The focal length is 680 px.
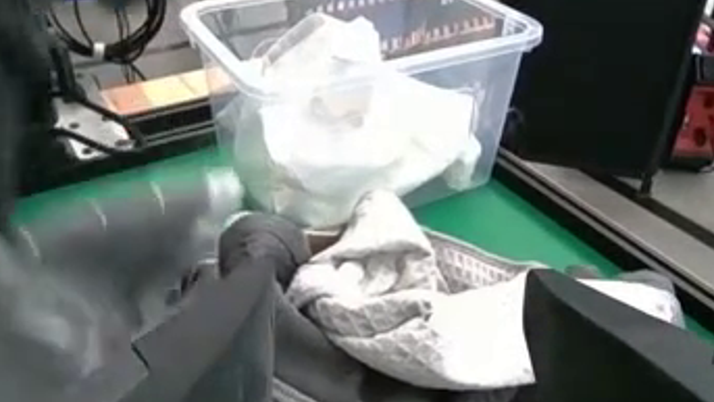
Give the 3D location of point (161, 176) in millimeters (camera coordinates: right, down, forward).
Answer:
(-180, -23, 616)

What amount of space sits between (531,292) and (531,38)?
45.4 cm

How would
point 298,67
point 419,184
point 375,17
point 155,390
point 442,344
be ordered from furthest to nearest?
point 375,17, point 419,184, point 298,67, point 442,344, point 155,390

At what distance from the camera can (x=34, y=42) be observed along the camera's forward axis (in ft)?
0.771

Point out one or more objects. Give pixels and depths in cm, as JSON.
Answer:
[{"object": "checked cloth", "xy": [392, 317], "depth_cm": 29.2}]

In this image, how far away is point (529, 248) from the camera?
1.785ft

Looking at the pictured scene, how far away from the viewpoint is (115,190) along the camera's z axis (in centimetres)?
59.5

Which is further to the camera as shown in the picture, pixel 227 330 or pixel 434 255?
pixel 434 255

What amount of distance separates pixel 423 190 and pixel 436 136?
50 mm

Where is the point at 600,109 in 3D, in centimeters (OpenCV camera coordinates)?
(74.4, -28.1, 206.3)

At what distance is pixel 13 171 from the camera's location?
0.237m

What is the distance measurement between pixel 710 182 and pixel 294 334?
2.268 metres

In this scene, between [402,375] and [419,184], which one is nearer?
[402,375]

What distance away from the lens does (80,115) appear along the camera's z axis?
2.124 ft

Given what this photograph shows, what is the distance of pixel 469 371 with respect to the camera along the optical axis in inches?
11.56

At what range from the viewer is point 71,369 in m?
0.374

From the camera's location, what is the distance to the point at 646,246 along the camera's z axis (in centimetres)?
52.9

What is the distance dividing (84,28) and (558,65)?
132.1cm
